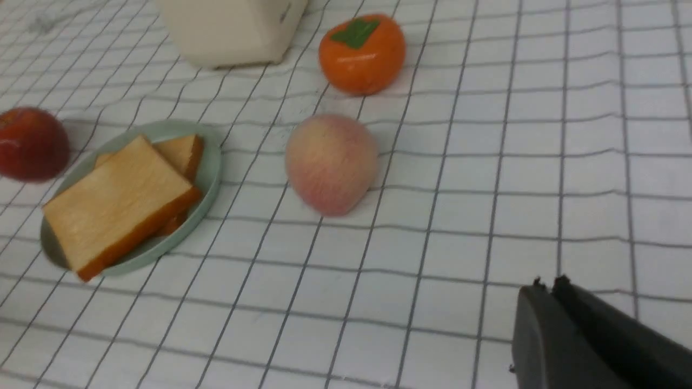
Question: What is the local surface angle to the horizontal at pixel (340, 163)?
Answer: 53°.

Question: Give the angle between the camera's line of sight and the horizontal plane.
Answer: 48°.

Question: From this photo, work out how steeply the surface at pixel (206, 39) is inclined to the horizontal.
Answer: 89°.

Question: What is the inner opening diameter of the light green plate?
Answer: 0.184 metres.

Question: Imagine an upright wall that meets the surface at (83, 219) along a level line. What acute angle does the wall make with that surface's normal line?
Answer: 1°.

